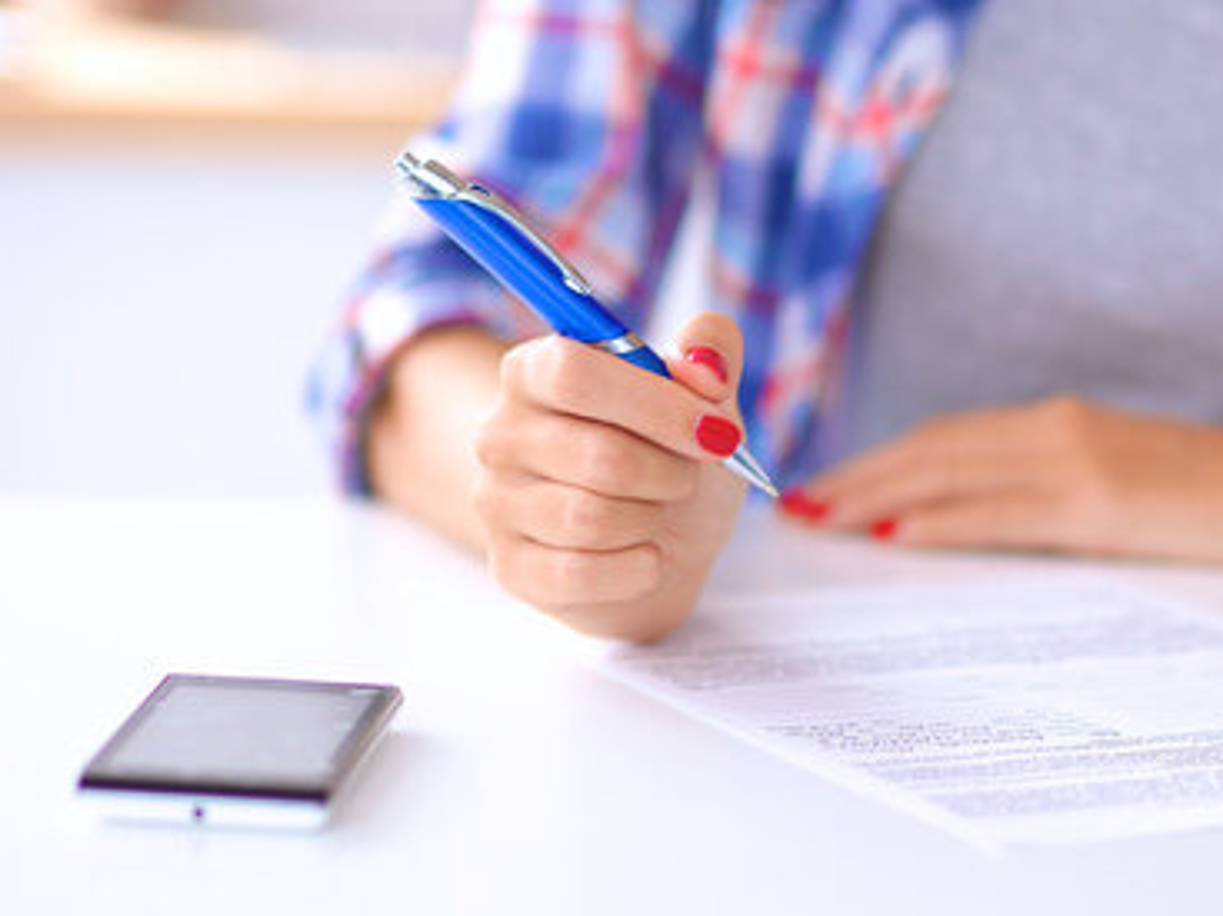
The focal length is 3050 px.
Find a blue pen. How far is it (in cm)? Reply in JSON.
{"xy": [538, 274], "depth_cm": 83.4}
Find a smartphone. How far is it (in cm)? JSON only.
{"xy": [238, 751], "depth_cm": 74.8}
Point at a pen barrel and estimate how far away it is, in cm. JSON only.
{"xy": [524, 271], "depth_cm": 83.2}
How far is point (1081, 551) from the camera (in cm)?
102.5
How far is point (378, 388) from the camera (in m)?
1.08
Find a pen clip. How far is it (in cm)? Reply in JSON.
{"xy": [484, 198], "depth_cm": 82.5}
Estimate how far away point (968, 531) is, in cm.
102.2
